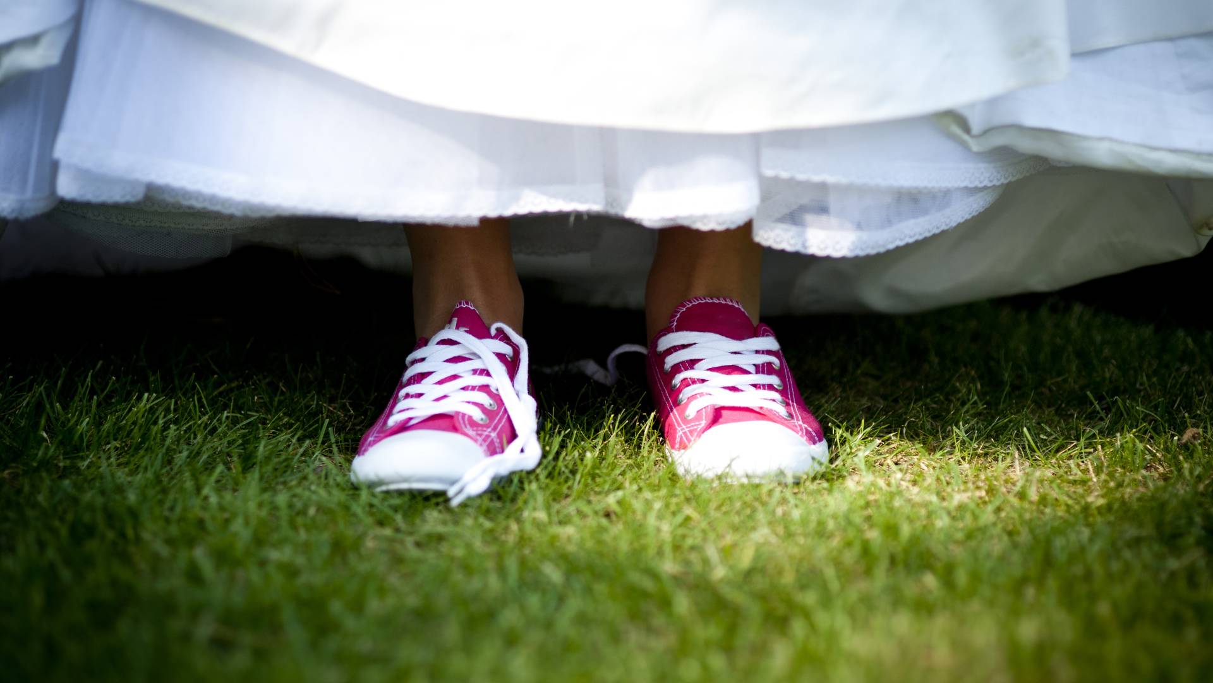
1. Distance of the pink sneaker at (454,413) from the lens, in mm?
731
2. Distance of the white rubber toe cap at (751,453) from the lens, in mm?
737
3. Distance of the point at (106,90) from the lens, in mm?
679
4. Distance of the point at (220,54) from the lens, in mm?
688
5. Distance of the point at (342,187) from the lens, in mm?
692
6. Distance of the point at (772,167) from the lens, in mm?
700
